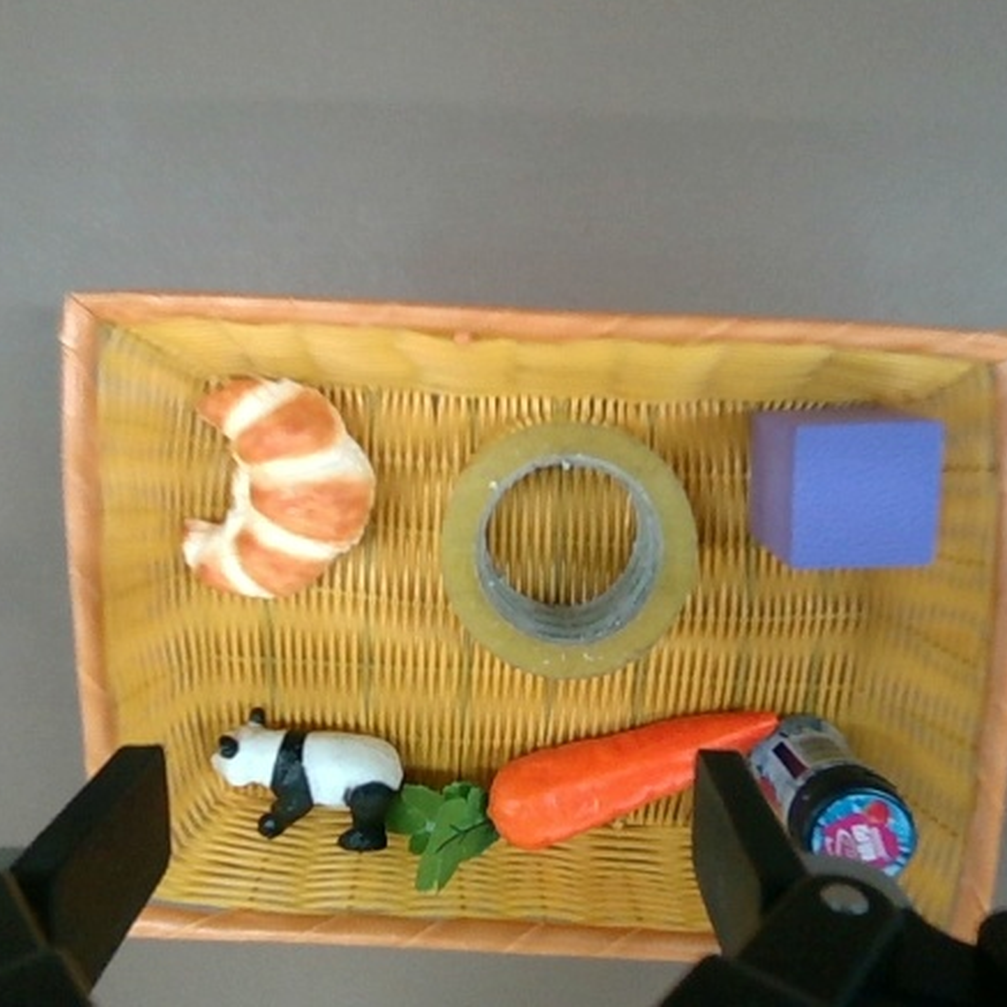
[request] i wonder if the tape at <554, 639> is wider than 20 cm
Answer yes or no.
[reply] No
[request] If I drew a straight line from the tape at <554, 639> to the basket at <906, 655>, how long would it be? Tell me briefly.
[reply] About 17.3 cm apart.
